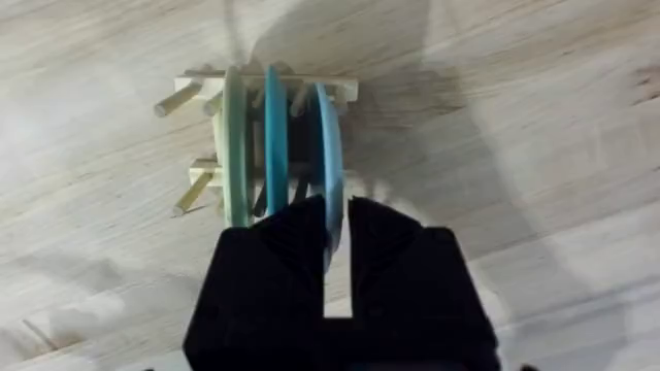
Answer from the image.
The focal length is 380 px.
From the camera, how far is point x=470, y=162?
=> ~0.297 m
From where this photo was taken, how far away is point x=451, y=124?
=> ~0.285 m
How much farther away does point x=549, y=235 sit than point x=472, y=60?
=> ~0.058 m
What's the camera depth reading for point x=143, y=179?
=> ~0.307 m
